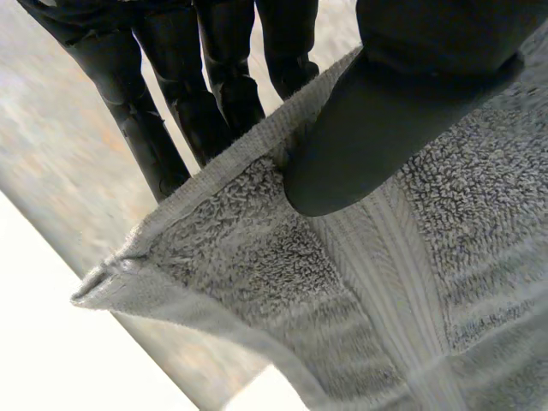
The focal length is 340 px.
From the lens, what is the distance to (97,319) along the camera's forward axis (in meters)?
0.650

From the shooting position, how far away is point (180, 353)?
2.305 ft

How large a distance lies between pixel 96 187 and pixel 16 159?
0.510 ft

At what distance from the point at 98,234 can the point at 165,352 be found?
0.923 feet

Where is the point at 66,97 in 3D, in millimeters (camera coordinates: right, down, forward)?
(-412, -220, 659)

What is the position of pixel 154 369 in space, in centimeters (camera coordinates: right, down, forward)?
(-24.2, 32.4, 67.0)

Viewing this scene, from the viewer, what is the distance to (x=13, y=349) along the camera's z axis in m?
0.617

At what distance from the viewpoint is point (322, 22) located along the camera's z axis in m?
0.732

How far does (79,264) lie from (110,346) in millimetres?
174

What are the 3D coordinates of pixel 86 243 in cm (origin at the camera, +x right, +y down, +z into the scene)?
(-37.6, 7.1, 66.9)

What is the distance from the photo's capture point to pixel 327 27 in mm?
735

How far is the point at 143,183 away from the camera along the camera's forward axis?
0.681 meters

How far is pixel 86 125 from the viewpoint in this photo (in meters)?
0.664

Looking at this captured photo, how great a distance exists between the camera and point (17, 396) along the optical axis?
1.999ft

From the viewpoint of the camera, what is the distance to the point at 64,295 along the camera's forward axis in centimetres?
64.6

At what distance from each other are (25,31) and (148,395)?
750 millimetres

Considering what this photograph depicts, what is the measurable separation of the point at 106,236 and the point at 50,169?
17.0cm

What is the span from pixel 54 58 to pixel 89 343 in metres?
0.562
